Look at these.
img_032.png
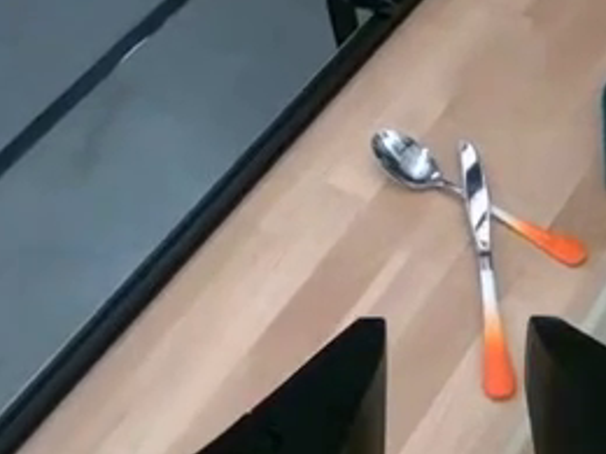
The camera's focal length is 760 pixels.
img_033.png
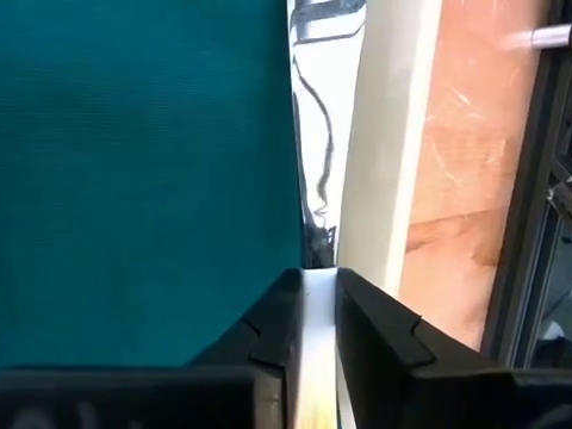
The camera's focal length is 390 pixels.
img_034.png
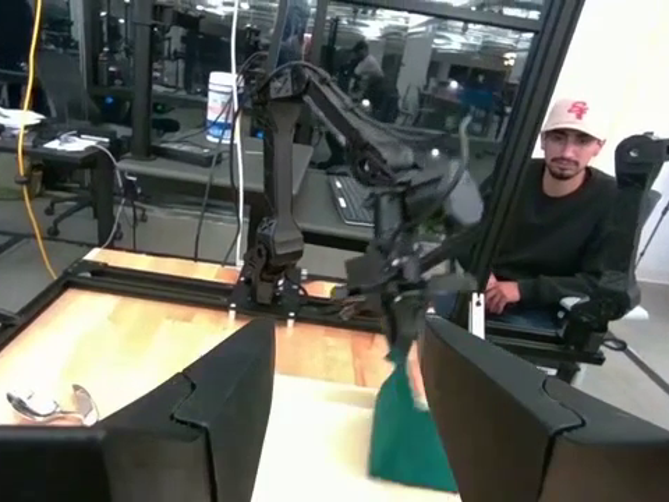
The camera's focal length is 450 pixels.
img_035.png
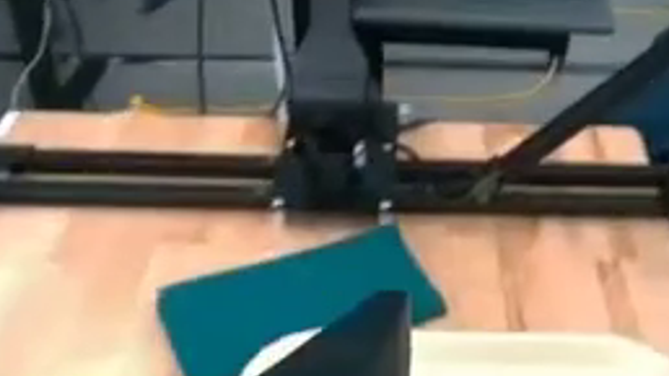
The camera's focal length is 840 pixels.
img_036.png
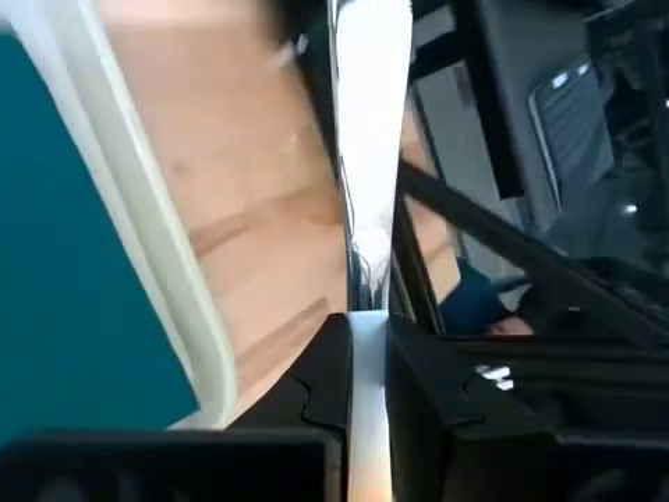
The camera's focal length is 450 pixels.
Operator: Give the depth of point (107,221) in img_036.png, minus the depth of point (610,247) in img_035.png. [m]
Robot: -0.56 m.
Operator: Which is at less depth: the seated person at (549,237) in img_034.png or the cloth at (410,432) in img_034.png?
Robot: The cloth.
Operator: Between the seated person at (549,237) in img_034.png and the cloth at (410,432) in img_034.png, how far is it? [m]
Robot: Around 1.21 m.
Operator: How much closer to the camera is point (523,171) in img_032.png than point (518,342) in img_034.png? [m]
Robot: 0.26 m.
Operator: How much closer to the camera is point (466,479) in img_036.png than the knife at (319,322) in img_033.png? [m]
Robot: 0.04 m.
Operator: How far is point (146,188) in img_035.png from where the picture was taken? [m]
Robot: Around 0.91 m.
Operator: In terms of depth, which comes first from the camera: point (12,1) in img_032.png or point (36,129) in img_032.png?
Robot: Point (36,129) in img_032.png.
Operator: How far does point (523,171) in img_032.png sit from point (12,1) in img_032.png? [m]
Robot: Around 2.29 m.
